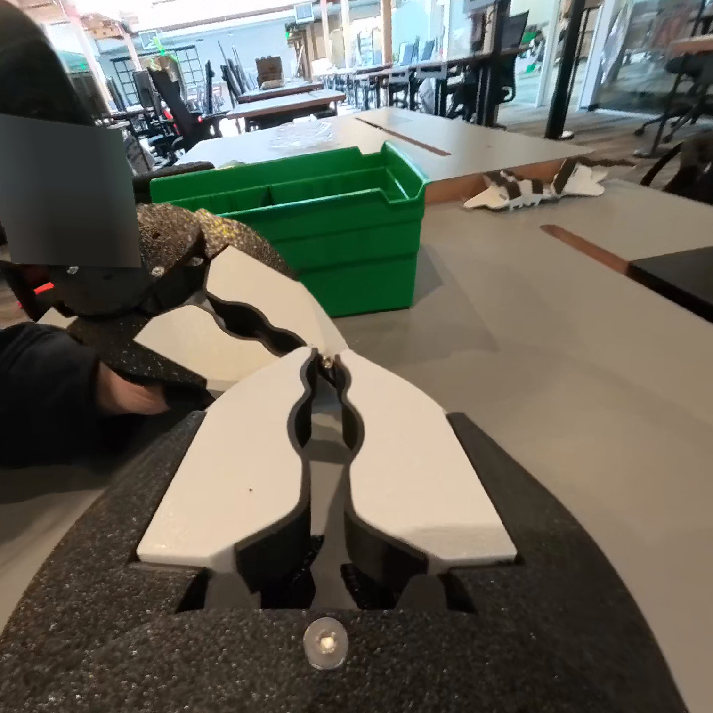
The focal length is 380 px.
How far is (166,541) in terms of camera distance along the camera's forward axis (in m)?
0.060

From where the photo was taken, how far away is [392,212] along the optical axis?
0.288 meters

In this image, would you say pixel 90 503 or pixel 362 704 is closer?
pixel 362 704

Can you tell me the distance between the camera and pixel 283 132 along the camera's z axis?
1.236 m

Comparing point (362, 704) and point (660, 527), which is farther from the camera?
point (660, 527)

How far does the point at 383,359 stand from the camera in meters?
0.289

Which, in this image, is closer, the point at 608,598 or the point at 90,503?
the point at 608,598

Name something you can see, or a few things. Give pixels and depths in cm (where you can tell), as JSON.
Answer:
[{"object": "grey bench", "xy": [559, 419], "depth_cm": 22.6}, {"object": "small shiny nut", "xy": [328, 361]}, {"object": "green bin", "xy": [344, 233], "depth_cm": 29.3}]

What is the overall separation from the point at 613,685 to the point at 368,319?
29.9 centimetres

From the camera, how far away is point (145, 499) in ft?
0.221

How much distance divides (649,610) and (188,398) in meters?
0.242

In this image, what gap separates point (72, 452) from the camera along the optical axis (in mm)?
219

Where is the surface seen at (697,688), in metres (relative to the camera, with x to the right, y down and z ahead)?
(0.111, 0.109, 0.127)

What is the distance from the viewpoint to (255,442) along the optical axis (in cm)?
8.3

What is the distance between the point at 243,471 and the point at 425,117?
1.298m

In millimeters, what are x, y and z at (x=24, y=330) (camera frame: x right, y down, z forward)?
(-199, -15, 213)

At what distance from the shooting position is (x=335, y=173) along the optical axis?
1.502ft

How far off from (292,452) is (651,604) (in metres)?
0.160
